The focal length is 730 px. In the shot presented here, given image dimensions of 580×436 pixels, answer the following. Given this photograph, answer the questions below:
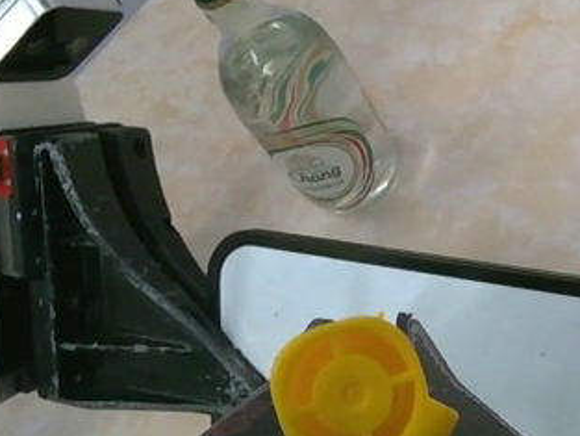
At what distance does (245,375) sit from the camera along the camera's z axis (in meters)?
0.26

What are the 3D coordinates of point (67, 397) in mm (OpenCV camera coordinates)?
(-83, 68, 286)

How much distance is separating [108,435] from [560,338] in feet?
1.06

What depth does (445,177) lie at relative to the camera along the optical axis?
0.43 metres

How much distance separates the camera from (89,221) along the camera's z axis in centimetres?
27.5

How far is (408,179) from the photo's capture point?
1.459 ft

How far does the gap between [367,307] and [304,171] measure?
0.17 meters

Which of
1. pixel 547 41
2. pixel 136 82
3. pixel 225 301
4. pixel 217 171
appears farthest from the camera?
pixel 136 82

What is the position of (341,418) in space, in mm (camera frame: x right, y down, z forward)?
(6, 22, 81)

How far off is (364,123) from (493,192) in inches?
3.38

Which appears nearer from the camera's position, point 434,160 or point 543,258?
point 543,258

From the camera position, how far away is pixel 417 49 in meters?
0.50

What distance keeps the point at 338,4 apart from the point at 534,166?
23.5 cm

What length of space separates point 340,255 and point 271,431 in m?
0.16

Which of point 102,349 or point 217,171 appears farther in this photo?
point 217,171

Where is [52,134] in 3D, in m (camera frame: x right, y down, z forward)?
(-0.089, -0.032, 0.292)

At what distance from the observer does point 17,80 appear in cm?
29.1

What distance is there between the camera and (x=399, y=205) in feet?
1.44

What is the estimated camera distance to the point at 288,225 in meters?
0.47

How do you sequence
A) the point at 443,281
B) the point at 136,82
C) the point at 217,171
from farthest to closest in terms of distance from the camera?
the point at 136,82, the point at 217,171, the point at 443,281

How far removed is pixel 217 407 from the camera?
26.7 centimetres

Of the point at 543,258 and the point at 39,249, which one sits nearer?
the point at 39,249

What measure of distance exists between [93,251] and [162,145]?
300 millimetres
